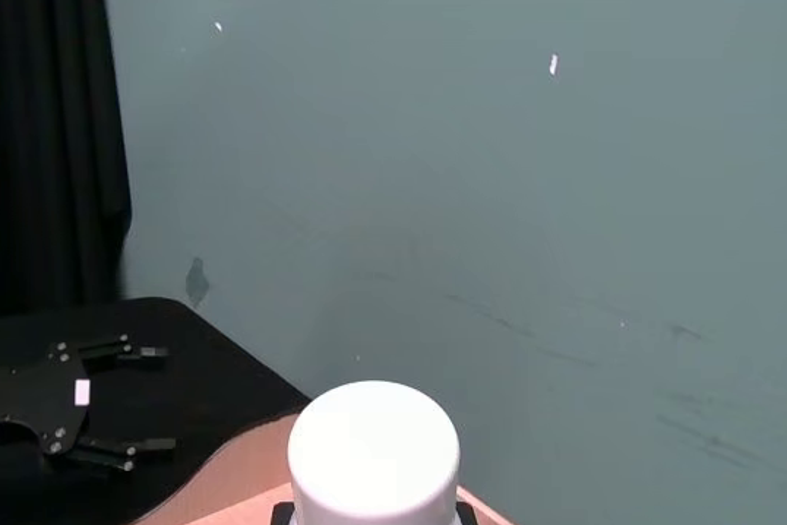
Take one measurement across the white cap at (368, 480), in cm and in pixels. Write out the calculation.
Actual size: about 3.3 cm
Edge pixels: (291, 480), (457, 480)
Size in the image = 457 - 291 = 166 px
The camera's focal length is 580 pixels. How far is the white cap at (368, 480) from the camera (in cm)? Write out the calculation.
Depth = focal length * actual size / size in the image = 580 * 3.3 / 166 = 11.5 cm
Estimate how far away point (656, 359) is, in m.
0.370
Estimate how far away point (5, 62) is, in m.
0.807
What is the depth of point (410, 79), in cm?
46.9
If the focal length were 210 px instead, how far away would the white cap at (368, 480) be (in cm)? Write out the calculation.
Depth = focal length * actual size / size in the image = 210 * 3.3 / 166 = 4.2 cm
